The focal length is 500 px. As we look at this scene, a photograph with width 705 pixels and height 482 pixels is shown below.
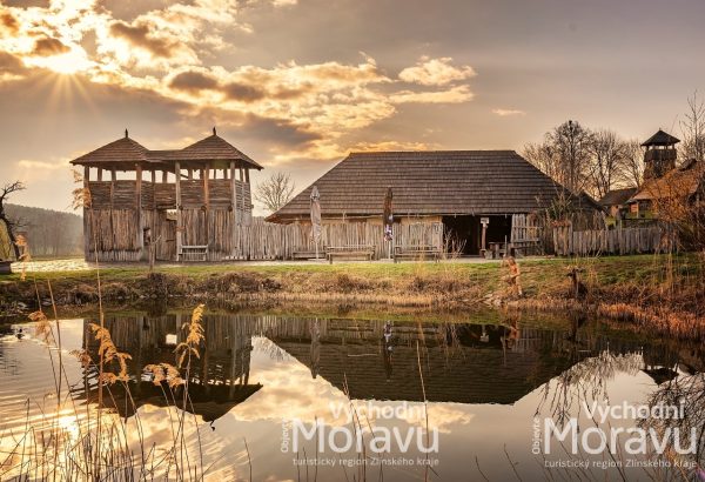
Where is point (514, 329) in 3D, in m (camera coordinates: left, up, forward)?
(-4.02, -2.21, 12.45)

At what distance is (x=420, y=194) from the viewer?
29812mm

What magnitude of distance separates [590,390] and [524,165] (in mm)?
25973

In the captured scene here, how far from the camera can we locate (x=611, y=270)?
17.2 meters

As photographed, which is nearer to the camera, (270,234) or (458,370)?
(458,370)

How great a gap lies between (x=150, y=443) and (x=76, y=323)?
9.73m

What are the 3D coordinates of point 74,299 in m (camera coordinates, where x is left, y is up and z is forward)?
(10.13, -2.12, 18.25)

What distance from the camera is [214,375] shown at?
8812mm

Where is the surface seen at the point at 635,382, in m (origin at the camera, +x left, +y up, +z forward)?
(-4.53, -2.27, 8.02)

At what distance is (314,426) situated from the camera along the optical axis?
251 inches

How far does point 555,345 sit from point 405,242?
51.8 feet

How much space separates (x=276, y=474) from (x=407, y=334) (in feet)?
24.1

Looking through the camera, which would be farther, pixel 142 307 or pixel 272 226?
pixel 272 226

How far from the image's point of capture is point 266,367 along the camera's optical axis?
952cm

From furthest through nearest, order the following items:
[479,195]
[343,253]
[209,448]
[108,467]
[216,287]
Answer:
[479,195] > [343,253] > [216,287] > [209,448] > [108,467]

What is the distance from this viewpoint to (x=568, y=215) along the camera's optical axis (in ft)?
83.1

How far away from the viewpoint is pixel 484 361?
31.1ft

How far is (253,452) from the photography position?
550 centimetres

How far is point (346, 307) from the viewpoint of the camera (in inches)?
658

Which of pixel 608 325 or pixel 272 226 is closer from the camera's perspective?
pixel 608 325

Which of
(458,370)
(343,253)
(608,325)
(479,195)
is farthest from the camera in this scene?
(479,195)

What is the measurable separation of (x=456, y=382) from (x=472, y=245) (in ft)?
74.1

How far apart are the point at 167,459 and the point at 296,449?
1.45m
